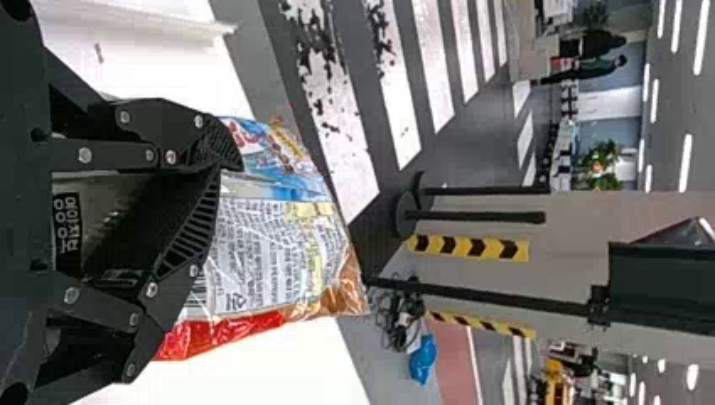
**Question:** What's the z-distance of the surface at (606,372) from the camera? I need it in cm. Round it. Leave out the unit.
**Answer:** 966

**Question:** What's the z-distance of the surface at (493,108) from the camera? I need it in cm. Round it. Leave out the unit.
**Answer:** 472

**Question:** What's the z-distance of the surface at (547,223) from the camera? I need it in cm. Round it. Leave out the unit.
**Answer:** 232

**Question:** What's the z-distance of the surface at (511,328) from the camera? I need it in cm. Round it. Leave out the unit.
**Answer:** 241

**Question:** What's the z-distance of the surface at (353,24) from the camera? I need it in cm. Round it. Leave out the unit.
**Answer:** 201

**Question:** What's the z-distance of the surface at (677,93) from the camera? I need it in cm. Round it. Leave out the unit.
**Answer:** 746

